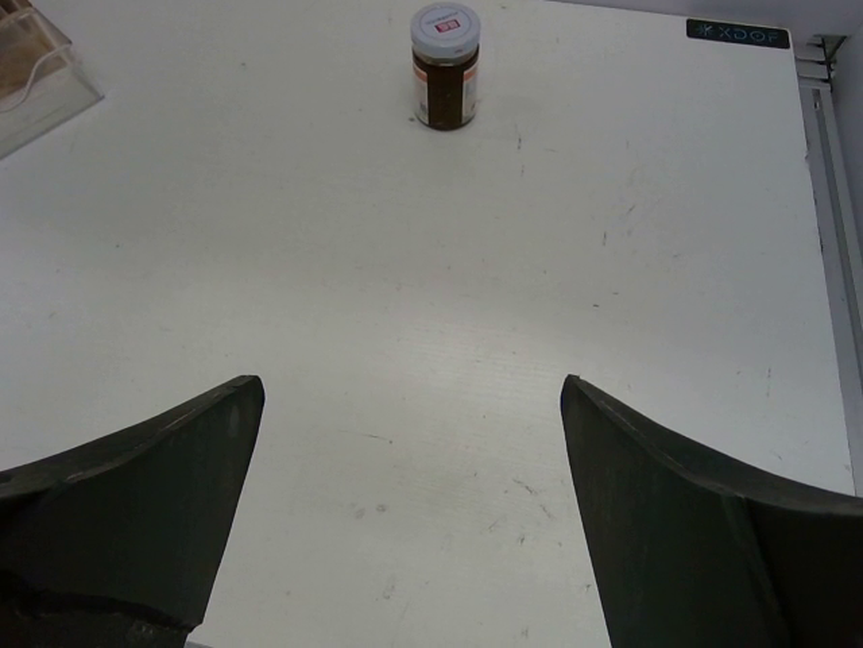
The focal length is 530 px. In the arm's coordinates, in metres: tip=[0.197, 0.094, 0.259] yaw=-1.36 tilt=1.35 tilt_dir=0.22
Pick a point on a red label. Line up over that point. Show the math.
Red label: at (448, 24)
Going straight down, the gripper lands at: (434, 514)
Offset right in the image ≈ 0.014 m
Offset up in the image ≈ 0.389 m
Image right, in the arm's axes = (cos(yaw), sin(yaw)) = (cos(-1.36), sin(-1.36)) = (0.209, -0.978)
Image up, in the arm's axes = (-sin(yaw), cos(yaw)) = (0.978, 0.209)
Move = offset right × image right + offset up × image up = 0.014 × (0.209, -0.978) + 0.389 × (0.978, 0.209) = (0.383, 0.068) m
Goal = tip + move = (0.197, 0.094) + (0.383, 0.068) = (0.580, 0.162) m
Length of the move = √(0.383² + 0.068²) = 0.389 m
Already lined up (within 0.02 m)? 0.389 ≥ 0.02, so no
